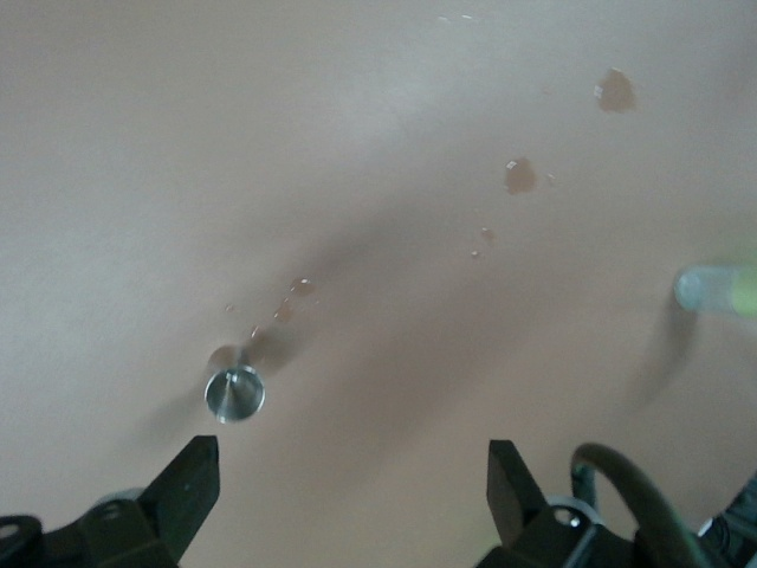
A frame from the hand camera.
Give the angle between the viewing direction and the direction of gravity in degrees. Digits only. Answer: 21
